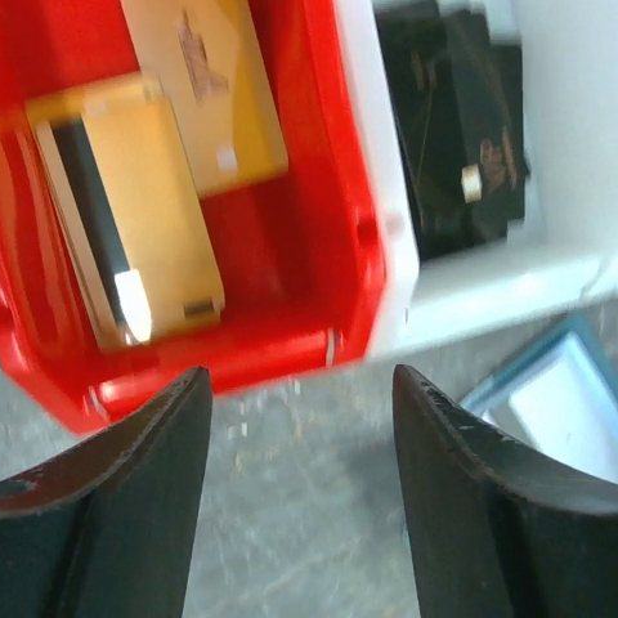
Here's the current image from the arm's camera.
If this photo were flipped upside down, would the tan credit card located at [195, 35] appear above the tan-gold credit card located at [107, 129]?
=> no
Suppose two copies of the tan-gold credit card located at [107, 129] slid sideways at the same speed in opposite directions. Which way, right or left, is the one that exits the photo last going?
=> right
